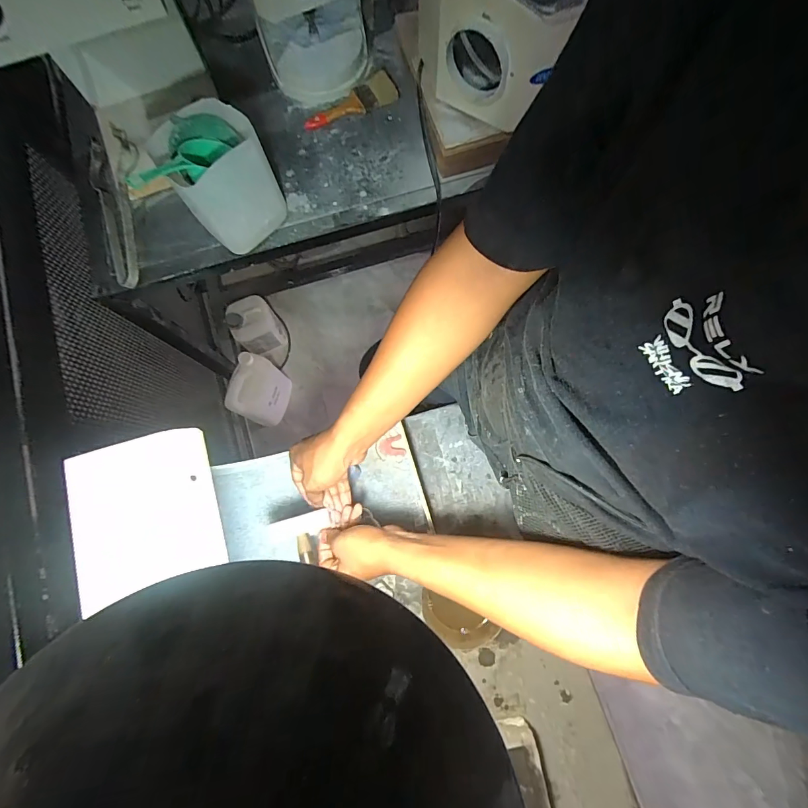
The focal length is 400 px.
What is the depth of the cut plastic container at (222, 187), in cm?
70.0
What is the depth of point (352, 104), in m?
0.82
